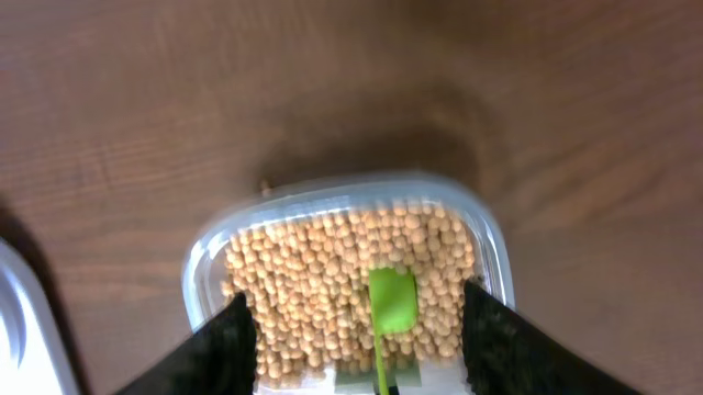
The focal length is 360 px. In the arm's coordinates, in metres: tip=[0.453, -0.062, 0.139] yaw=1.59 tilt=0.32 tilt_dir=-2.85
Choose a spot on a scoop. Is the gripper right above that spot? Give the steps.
Scoop: at (391, 285)
Where the gripper would land: (364, 245)
Offset right in the picture ≈ 0.015 m
Offset up in the picture ≈ -0.022 m
Picture right, in the arm's axes = (cos(yaw), sin(yaw)) = (cos(1.59), sin(1.59)) = (-0.019, 1.000)
Picture up, in the arm's axes = (-sin(yaw), cos(yaw)) = (-1.000, -0.019)
Move = offset right * picture right + offset up * picture up = 0.015 * (-0.019, 1.000) + (-0.022) * (-1.000, -0.019) = (0.022, 0.015) m
Target = tip + move = (0.453, -0.062) + (0.022, 0.015) = (0.475, -0.047) m
Distance to move = sqrt(0.022^2 + 0.015^2) = 0.027 m
Lined up (within 0.02 m)? 0.027 >= 0.02, so no
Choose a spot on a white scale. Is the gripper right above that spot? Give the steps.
White scale: at (35, 367)
Where the gripper would land: (364, 245)
Offset right in the picture ≈ -0.242 m
Offset up in the picture ≈ -0.111 m
Picture right, in the arm's axes = (cos(yaw), sin(yaw)) = (cos(1.59), sin(1.59)) = (-0.019, 1.000)
Picture up, in the arm's axes = (-sin(yaw), cos(yaw)) = (-1.000, -0.019)
Move = offset right * picture right + offset up * picture up = -0.242 * (-0.019, 1.000) + (-0.111) * (-1.000, -0.019) = (0.116, -0.240) m
Target = tip + move = (0.453, -0.062) + (0.116, -0.240) = (0.569, -0.302) m
Distance to move = sqrt(0.116^2 + (-0.240)^2) = 0.267 m
Lined up (within 0.02 m)? 0.267 >= 0.02, so no
